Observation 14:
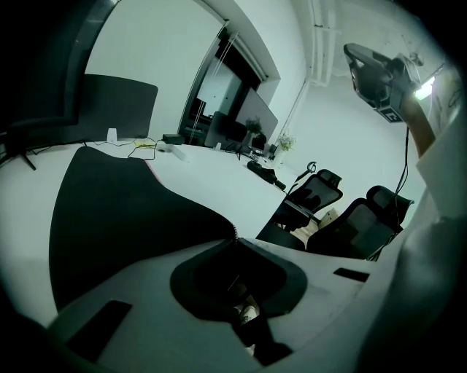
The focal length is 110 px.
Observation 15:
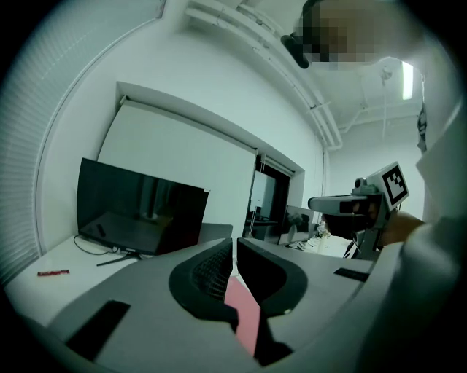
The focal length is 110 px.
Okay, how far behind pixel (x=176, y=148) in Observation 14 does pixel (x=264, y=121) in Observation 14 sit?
42.7 cm.
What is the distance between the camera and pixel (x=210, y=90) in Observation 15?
72.0 cm.
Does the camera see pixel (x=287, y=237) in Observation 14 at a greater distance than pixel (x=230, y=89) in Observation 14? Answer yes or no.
No.
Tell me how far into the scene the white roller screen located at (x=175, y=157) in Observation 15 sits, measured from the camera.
75.3 cm.
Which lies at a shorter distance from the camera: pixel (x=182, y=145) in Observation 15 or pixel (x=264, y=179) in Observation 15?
Pixel (x=182, y=145) in Observation 15.
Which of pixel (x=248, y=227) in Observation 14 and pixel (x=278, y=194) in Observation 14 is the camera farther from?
Pixel (x=278, y=194) in Observation 14.
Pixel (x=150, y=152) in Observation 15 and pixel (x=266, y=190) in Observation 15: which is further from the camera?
Pixel (x=266, y=190) in Observation 15.
